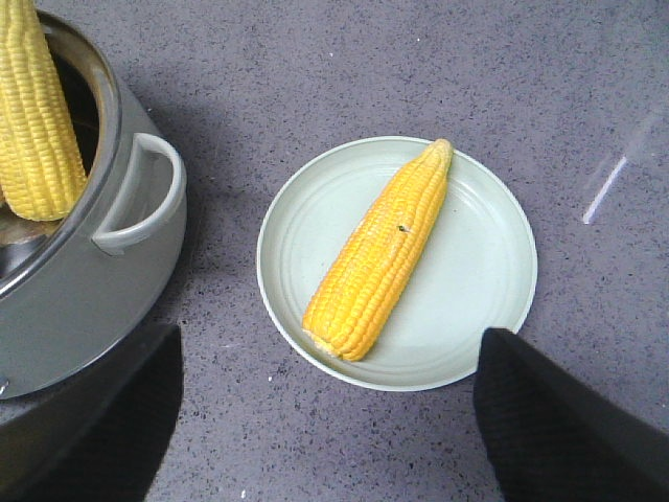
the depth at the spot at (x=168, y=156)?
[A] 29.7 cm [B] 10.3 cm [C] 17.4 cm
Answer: A
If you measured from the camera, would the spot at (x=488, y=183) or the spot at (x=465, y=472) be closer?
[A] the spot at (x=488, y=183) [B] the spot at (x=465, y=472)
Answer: B
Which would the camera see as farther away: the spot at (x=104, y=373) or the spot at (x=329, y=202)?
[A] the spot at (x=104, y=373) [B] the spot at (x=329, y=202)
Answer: B
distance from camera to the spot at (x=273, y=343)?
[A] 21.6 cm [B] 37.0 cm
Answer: B
